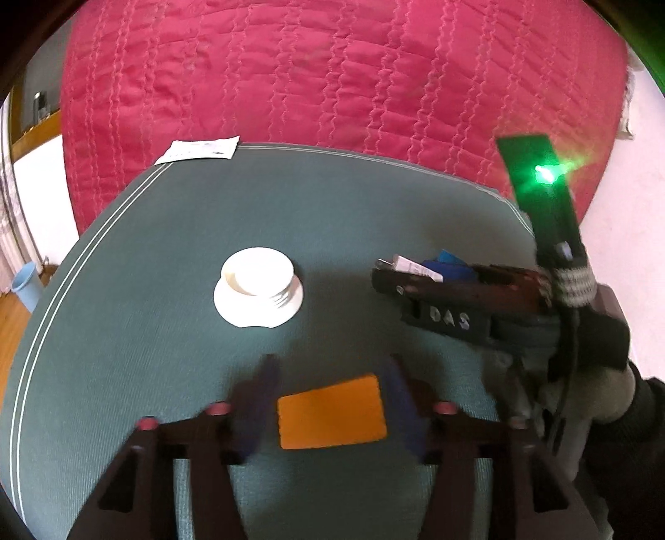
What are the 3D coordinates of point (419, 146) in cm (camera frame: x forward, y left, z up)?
(47.2, -18.8, 31.6)

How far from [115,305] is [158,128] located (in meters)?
0.469

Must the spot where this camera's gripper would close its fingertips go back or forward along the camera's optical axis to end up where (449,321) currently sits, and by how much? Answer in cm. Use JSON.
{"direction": "back", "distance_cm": 2.1}

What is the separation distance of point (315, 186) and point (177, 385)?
28.7cm

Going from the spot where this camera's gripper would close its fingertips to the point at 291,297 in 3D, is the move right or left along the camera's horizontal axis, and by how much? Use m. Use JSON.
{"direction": "left", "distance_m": 0.029}

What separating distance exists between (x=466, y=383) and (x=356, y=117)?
0.496 m

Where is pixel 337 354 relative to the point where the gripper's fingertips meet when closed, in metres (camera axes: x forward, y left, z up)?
(0.031, -0.003, -0.006)

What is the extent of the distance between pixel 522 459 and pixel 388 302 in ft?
0.525

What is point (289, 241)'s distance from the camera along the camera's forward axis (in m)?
0.232

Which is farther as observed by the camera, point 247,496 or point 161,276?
point 161,276

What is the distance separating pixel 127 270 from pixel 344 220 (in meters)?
0.227

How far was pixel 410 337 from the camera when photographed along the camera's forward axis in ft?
0.595

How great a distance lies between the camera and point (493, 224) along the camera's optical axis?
0.372 meters

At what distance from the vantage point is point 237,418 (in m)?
0.071

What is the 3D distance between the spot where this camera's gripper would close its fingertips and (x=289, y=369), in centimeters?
3.4

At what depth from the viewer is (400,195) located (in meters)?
0.353

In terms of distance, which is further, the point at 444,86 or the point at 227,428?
the point at 444,86

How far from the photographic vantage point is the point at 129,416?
0.101 metres

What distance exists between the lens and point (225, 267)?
0.164 metres

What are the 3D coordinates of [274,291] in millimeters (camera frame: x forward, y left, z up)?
(160, 38, 0)

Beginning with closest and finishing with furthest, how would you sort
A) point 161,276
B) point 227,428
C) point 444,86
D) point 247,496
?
point 227,428, point 247,496, point 161,276, point 444,86

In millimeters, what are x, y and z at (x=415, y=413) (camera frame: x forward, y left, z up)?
(77, -28, -41)

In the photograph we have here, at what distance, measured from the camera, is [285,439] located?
0.108 m

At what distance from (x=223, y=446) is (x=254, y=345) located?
3.81 inches

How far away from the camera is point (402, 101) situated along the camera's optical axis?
40.1cm

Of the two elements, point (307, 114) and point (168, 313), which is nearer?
point (168, 313)

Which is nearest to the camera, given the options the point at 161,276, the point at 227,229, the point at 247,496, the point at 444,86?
the point at 247,496
